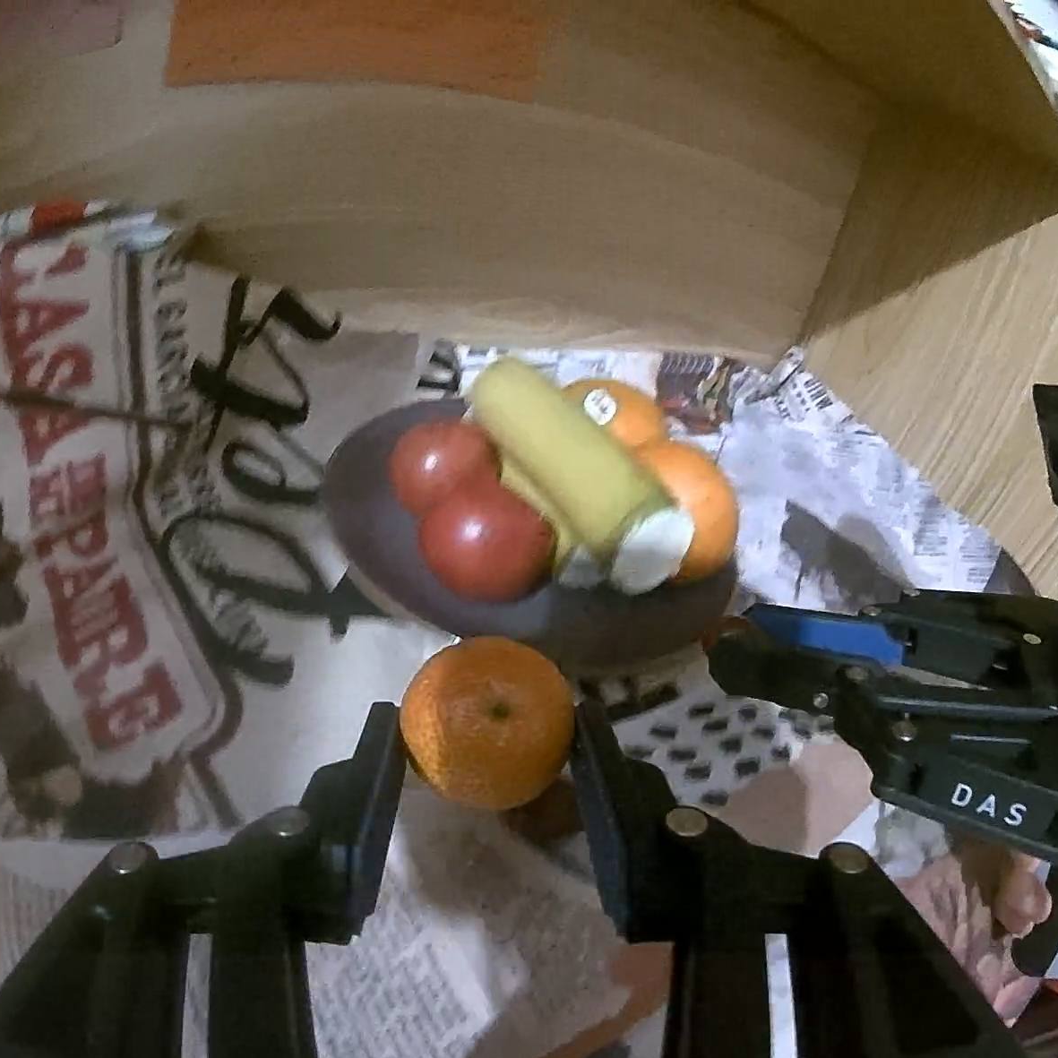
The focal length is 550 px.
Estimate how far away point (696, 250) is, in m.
0.340
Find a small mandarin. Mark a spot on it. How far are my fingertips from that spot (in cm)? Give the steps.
Where the fingertips would meet: pixel (487, 722), depth ≈ 13.1 cm
Small mandarin: pixel (487, 722), depth ≈ 10.2 cm
Ahead = object depth - fingertip depth = 10.2 - 13.1 = -2.9 cm
Right of the fingertips ≈ 0.0 cm
Down from the fingertips ≈ -0.8 cm
Straight-line distance = √(ahead² + right² + down²) = √((-2.9)² + 0.0² + (-0.8)²) = 3.0 cm
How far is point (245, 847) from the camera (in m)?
0.065
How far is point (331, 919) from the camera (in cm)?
6.1
